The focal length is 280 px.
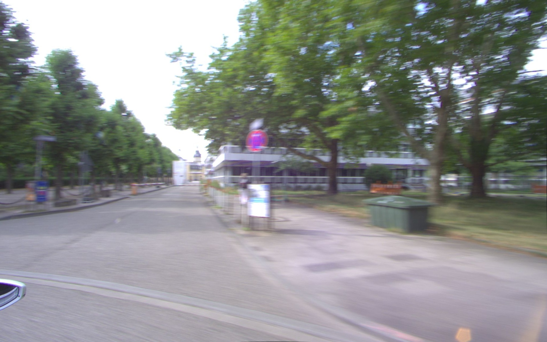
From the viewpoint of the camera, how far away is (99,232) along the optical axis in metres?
7.72

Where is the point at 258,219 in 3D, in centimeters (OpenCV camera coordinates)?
(-54, 146, 973)

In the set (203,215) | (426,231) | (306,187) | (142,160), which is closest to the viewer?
(426,231)

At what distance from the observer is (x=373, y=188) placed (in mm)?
29850

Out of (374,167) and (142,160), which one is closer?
(374,167)

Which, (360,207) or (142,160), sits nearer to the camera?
(360,207)

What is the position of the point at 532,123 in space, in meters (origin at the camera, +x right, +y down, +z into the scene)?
(16.84, -3.28, 18.20)

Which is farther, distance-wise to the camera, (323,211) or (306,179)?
(306,179)

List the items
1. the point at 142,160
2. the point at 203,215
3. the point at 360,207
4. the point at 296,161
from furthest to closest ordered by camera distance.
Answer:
the point at 142,160 > the point at 296,161 > the point at 360,207 > the point at 203,215

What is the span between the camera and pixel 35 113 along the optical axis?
1281cm

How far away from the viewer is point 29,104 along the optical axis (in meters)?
12.6

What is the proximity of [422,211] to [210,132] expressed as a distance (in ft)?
65.8

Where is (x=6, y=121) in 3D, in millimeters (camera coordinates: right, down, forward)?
(-10708, -2107, 11214)

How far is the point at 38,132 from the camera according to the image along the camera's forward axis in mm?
14976

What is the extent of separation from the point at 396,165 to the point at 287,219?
3572cm

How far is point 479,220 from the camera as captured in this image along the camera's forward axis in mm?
8551

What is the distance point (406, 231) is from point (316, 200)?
11419 millimetres

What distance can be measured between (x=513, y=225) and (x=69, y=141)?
905 inches

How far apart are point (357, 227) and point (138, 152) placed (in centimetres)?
3086

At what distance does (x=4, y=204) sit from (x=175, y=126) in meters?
9.38

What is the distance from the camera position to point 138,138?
33.6m

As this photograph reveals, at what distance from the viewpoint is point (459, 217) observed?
922 cm

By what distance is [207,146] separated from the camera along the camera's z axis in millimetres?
24703
